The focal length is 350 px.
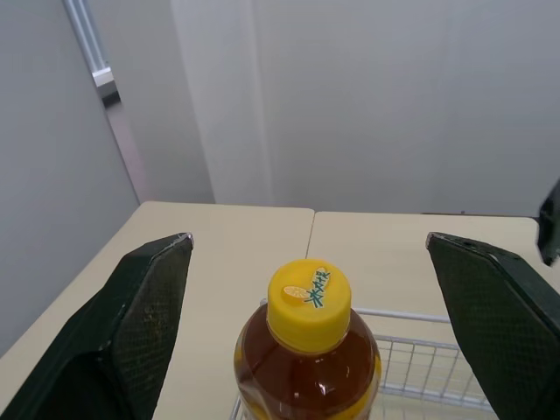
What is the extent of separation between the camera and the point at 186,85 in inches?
27.90

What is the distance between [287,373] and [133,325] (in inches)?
2.63

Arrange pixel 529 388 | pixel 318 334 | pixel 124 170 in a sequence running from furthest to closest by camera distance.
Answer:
pixel 124 170 > pixel 318 334 > pixel 529 388

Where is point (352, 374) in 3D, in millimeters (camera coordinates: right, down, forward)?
(23, 54, 115)

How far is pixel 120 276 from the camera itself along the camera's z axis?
0.230ft

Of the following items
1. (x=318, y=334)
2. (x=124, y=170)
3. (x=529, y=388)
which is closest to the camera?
(x=529, y=388)

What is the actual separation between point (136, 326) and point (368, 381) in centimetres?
8.5

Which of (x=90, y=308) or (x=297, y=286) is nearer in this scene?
(x=90, y=308)

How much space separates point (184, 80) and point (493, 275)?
73.3 cm

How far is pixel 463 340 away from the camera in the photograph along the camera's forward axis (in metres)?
0.08

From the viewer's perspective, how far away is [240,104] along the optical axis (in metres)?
0.89

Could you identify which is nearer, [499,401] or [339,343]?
[499,401]

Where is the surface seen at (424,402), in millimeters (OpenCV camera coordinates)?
(139, 186, 333)

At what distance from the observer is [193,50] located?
27.77 inches

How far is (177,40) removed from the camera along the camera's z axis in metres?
0.66

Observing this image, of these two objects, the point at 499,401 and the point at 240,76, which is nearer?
the point at 499,401

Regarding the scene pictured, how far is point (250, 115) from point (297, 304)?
0.89 m

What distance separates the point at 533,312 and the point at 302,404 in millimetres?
76

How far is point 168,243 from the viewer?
87mm

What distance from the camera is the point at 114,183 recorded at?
0.74 m

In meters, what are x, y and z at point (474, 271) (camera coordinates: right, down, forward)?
(0.045, 0.014, 0.079)

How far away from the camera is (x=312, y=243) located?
55.9 centimetres

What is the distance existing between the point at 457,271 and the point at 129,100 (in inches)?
31.71
